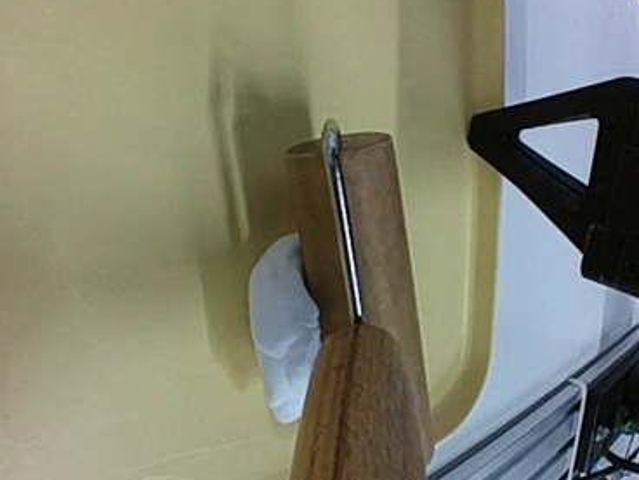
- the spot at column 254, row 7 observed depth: 16.0cm
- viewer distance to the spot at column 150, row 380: 15.5cm
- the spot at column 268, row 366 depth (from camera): 15.9cm
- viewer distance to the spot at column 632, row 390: 42.9cm
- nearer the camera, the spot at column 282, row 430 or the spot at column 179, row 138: the spot at column 179, row 138
